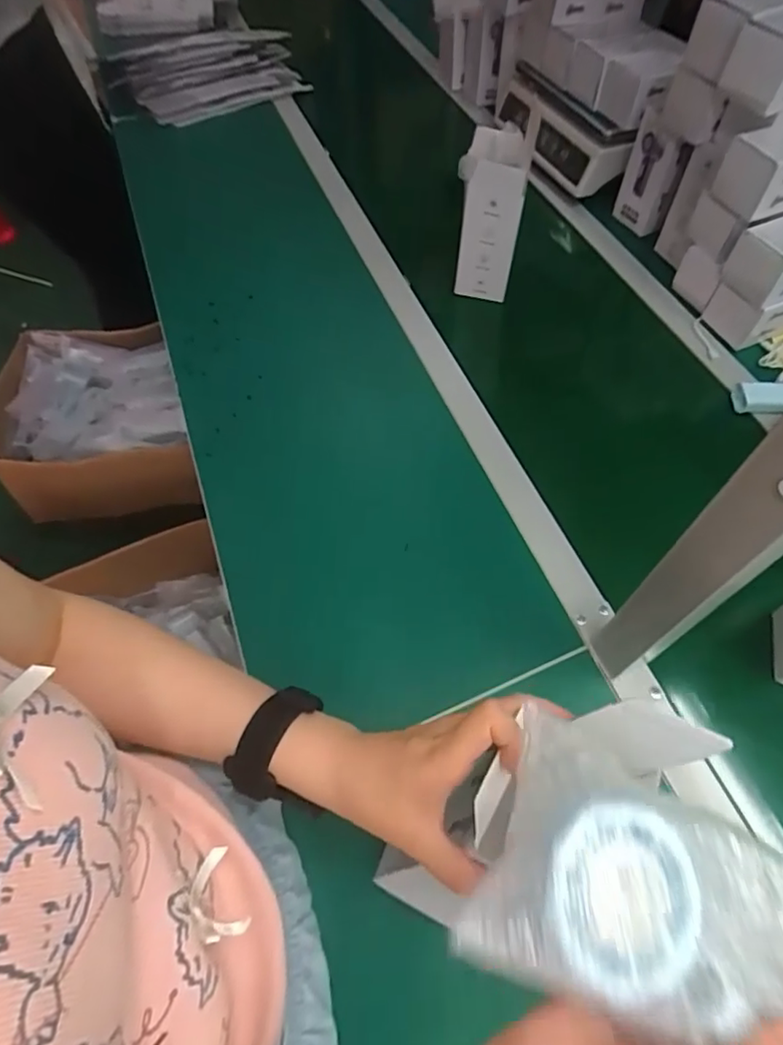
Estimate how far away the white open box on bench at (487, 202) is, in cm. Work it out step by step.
Endpoints: (504, 124), (479, 299)
Physical size ≈ 23.9 cm
Size in pixels = √((504 - 479)² + (299 - 124)²) = 177 px
Focal length ≈ 560 px
Depth = focal length · physical size / size in pixels = 560 · 23.9 / 177 = 75.6 cm
